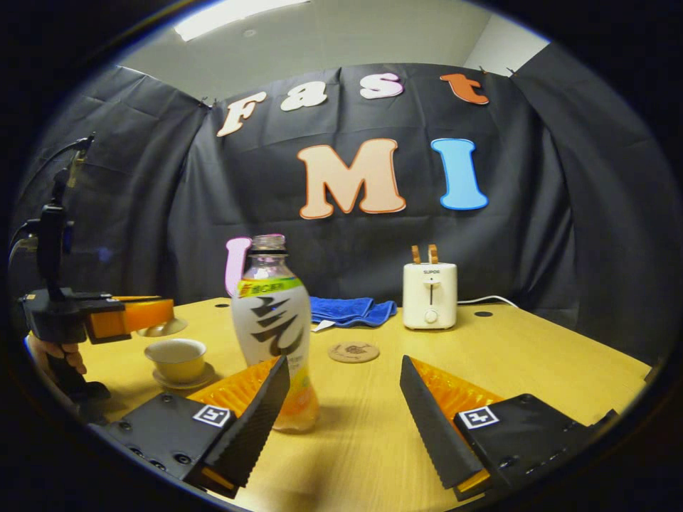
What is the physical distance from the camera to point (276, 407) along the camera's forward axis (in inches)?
3.89

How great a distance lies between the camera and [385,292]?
0.673 meters

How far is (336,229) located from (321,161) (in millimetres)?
290

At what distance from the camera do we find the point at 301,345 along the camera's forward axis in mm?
145

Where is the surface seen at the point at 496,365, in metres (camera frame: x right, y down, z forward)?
(0.210, 0.170, 0.223)

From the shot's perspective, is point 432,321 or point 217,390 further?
point 432,321

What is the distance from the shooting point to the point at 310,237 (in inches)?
29.77

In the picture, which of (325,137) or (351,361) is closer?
(351,361)

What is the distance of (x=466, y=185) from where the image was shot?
0.577 m

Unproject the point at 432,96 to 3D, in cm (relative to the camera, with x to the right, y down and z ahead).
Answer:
(33.5, -69.8, 61.0)

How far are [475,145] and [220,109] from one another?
1.307m

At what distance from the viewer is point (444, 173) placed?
605 mm

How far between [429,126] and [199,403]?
87.7cm

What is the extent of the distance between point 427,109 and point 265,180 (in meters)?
0.687

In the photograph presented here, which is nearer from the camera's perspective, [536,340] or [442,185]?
[536,340]

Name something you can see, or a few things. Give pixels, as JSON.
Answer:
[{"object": "light wood tabletop", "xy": [534, 355]}, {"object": "lid", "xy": [163, 328]}]

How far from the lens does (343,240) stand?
715 millimetres

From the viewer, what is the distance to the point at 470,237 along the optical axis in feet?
1.891
